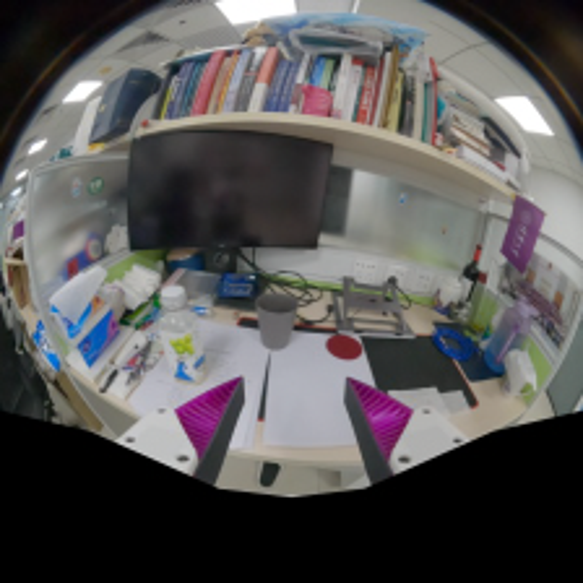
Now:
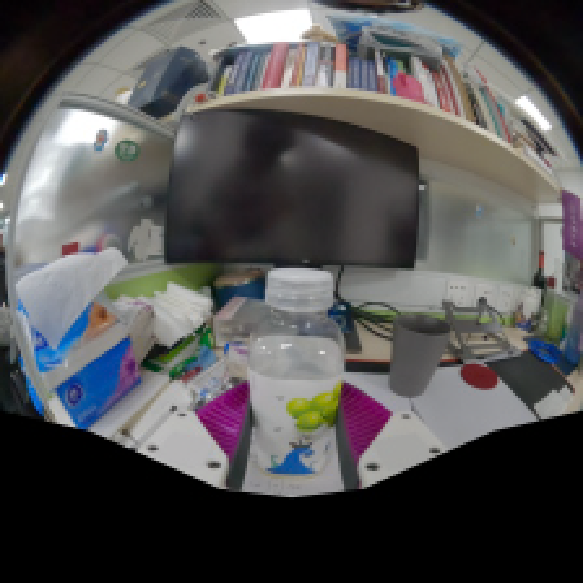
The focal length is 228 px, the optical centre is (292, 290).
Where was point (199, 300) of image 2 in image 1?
[151, 277]
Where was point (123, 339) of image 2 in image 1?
[108, 311]
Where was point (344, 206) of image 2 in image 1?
[252, 204]
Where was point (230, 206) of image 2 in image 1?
[169, 210]
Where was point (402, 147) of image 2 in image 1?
[315, 146]
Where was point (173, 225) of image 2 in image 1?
[133, 225]
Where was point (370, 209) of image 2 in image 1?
[275, 204]
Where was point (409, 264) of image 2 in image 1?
[314, 245]
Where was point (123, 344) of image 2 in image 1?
[109, 314]
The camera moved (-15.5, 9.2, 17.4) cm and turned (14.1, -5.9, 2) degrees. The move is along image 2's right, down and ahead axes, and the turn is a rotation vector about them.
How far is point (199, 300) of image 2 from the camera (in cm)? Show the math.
In image 1: (151, 277)
Lens distortion: too large to triangulate
Depth ≈ 37.0 cm
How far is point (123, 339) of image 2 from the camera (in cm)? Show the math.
In image 1: (108, 311)
Lens distortion: too large to triangulate
Depth ≈ 20.0 cm
